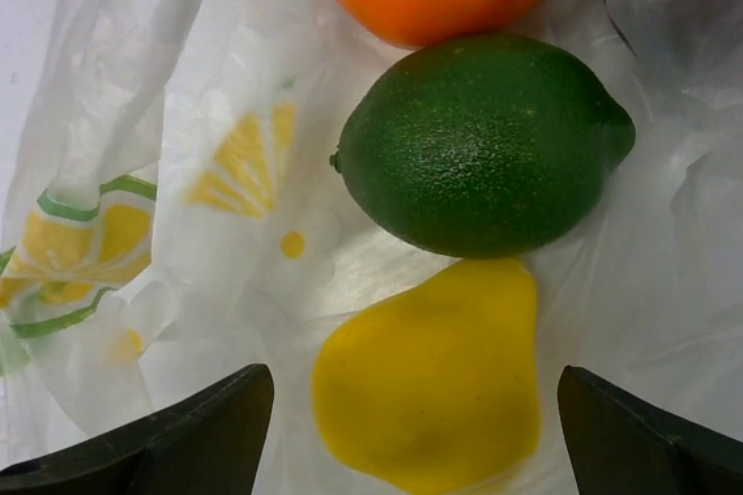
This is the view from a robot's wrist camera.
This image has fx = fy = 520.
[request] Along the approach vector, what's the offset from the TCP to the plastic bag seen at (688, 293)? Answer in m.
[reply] The plastic bag seen at (688, 293): 0.04 m.
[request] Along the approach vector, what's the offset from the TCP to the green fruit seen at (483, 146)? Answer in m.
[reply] The green fruit seen at (483, 146): 0.04 m.
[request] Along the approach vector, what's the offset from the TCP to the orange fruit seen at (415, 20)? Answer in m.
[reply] The orange fruit seen at (415, 20): 0.07 m.
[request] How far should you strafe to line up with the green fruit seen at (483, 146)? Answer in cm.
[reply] Roughly 2 cm right for the green fruit seen at (483, 146).
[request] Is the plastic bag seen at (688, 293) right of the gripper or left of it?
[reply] Right, I think.
